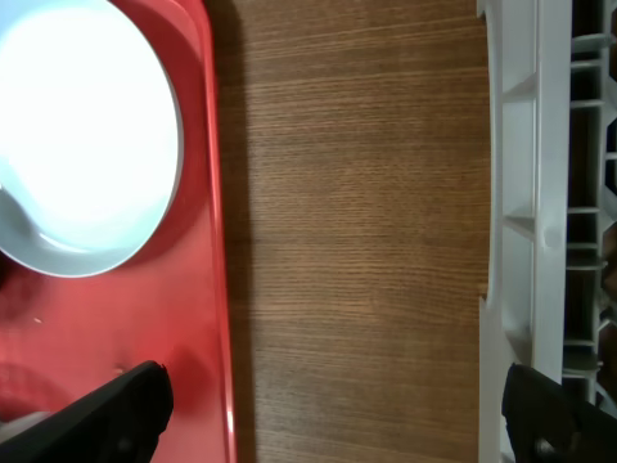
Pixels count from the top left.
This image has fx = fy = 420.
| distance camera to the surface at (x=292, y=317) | 11 inches |
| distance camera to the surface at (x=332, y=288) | 10 inches |
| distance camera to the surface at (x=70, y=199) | 12 inches |
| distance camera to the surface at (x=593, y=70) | 7 inches |
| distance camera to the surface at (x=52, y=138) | 12 inches |
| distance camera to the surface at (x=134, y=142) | 11 inches |
